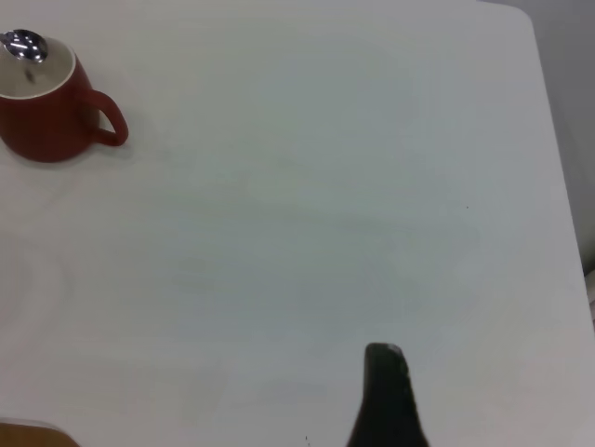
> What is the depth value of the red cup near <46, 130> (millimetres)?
around 509 millimetres
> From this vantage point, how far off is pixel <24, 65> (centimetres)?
around 51.8 centimetres
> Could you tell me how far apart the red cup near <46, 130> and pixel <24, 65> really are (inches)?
around 2.6 inches
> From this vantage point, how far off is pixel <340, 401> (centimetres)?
around 46.0 centimetres
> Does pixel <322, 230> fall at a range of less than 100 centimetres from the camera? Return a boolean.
true
